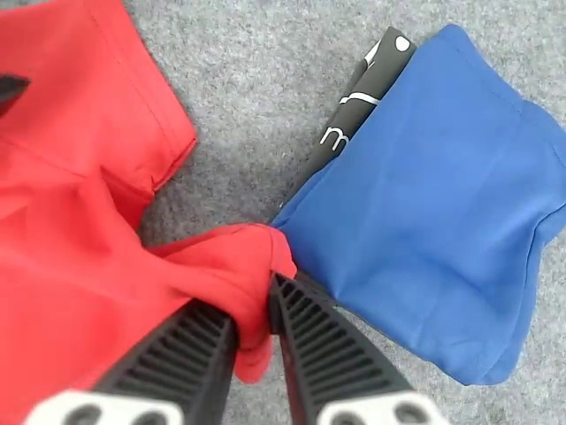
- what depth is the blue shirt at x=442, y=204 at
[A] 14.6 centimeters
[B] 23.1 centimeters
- B
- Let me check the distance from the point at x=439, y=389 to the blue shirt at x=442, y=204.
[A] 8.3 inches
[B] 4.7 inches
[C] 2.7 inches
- B
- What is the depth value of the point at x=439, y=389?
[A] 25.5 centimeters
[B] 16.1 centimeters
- A
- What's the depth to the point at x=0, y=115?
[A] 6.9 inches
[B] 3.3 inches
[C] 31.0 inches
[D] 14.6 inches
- A
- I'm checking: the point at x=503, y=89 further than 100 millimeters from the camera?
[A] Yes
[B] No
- A
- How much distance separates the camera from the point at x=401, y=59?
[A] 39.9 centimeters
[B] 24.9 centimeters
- B
